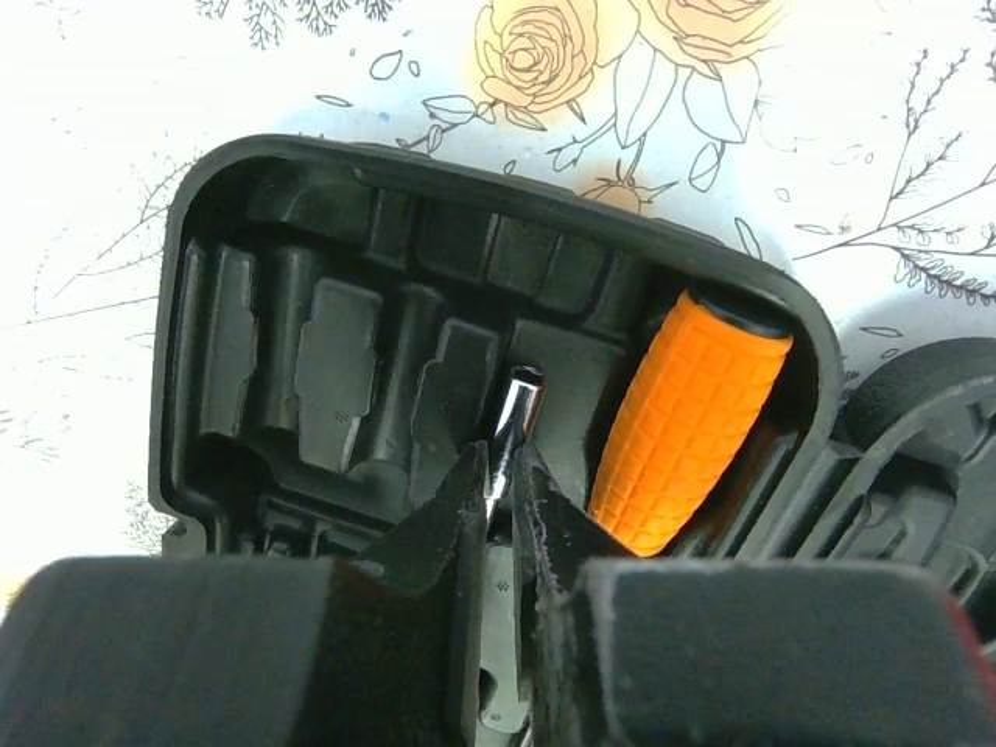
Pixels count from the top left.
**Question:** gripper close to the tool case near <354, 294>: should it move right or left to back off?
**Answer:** right

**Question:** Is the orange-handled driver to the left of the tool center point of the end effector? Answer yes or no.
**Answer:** no

